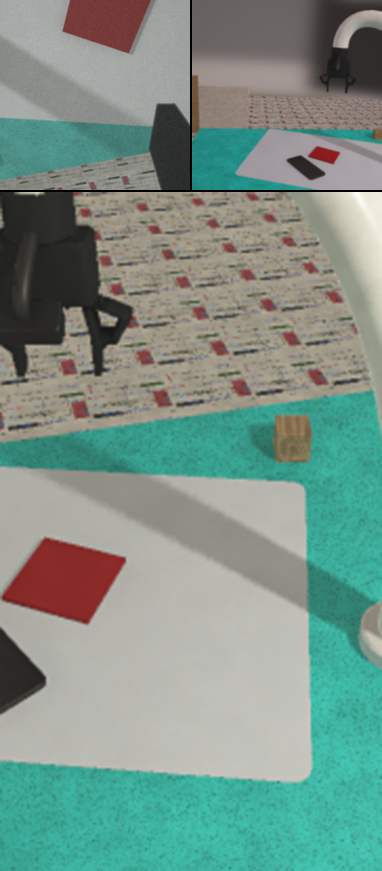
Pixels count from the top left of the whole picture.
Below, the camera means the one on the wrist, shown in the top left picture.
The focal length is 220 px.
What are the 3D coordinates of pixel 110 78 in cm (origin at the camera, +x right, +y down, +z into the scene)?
(2.5, -2.7, 36.0)

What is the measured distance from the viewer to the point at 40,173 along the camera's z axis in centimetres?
173.1

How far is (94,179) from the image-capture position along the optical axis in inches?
68.69

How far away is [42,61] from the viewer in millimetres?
350

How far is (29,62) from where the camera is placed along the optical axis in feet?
1.15

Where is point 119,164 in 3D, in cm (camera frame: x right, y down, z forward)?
(18.0, 51.9, 165.6)

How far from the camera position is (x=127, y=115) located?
15.53 inches

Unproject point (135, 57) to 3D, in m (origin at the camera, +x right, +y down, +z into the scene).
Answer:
(0.063, -0.058, 0.342)

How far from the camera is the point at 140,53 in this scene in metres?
0.34

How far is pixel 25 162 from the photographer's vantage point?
457mm

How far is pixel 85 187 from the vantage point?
1.79 metres

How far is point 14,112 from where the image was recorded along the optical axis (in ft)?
1.31
